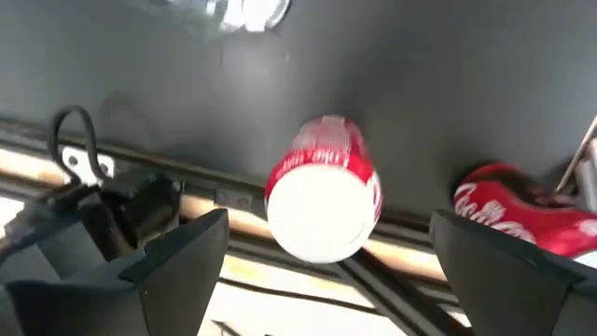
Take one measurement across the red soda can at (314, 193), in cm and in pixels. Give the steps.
Actual size ≈ 6.1 cm
Edges: (267, 212), (375, 171)
Apparent size = √((375 − 267)² + (212 − 171)²) = 116 px
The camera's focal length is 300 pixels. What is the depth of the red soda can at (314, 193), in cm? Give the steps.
Distance from the camera = focal length × actual size / apparent size = 300 × 6.1 / 116 = 15.8 cm
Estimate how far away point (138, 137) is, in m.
0.288
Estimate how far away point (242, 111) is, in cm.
27.0
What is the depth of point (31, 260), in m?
0.149
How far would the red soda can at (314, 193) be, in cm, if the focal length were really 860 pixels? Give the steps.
Distance from the camera = focal length × actual size / apparent size = 860 × 6.1 / 116 = 45.2 cm
